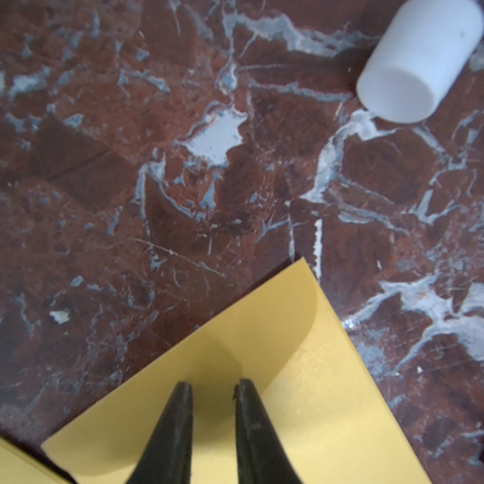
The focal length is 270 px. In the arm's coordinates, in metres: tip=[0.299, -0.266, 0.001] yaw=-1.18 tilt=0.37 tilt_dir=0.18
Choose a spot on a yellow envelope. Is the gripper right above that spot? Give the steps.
Yellow envelope: pixel (269, 378)
Going straight down, the gripper lands at: (213, 389)
Offset right in the picture ~ 0.020 m
Offset up in the picture ~ 0.002 m
Picture right, in the arm's axes = (cos(yaw), sin(yaw)) = (cos(-1.18), sin(-1.18)) = (0.381, -0.925)
Picture up, in the arm's axes = (-sin(yaw), cos(yaw)) = (0.925, 0.381)
Move = offset right * picture right + offset up * picture up = 0.020 * (0.381, -0.925) + 0.002 * (0.925, 0.381) = (0.009, -0.018) m
Goal = tip + move = (0.299, -0.266) + (0.009, -0.018) = (0.308, -0.284) m
Length of the move = sqrt(0.009**2 + (-0.018)**2) = 0.02012 m
Lined up (within 0.02 m)? 0.02012 >= 0.02, so no
